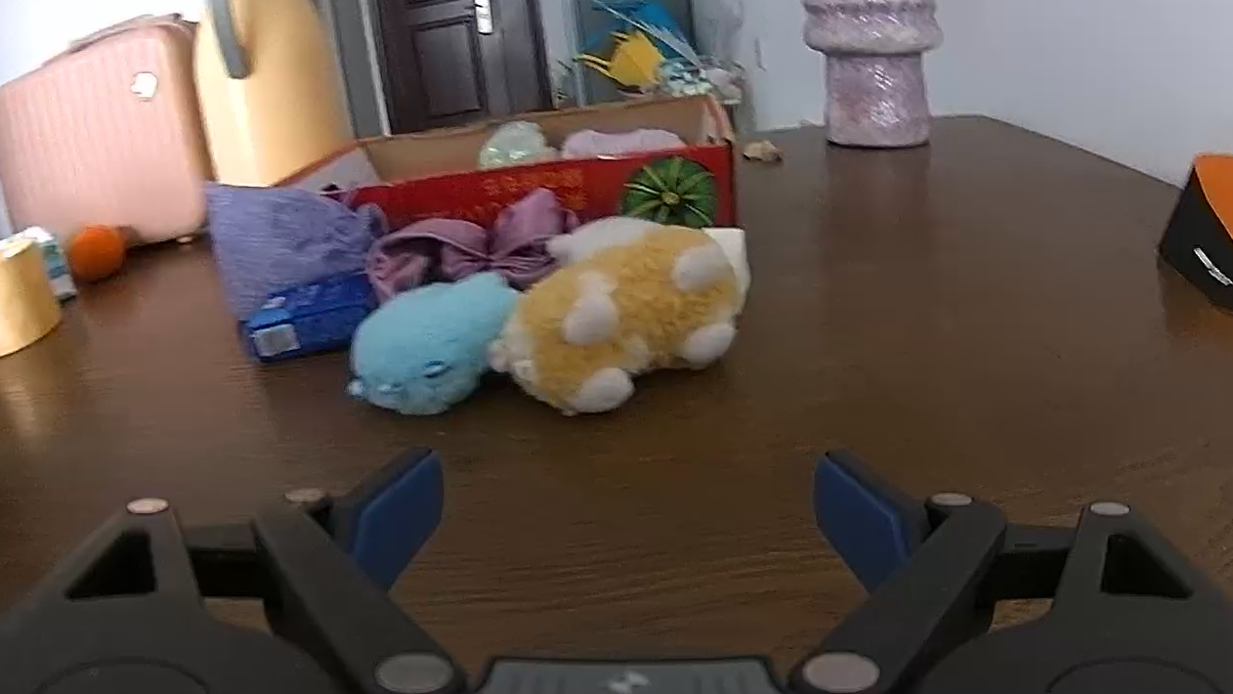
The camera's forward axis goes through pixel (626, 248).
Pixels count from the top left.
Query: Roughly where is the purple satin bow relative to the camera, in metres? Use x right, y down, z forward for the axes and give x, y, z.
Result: (-0.085, -0.026, 0.398)
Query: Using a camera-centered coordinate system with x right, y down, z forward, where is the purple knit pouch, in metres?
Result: (-0.211, -0.034, 0.399)
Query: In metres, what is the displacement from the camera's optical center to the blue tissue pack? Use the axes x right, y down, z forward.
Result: (-0.176, 0.017, 0.369)
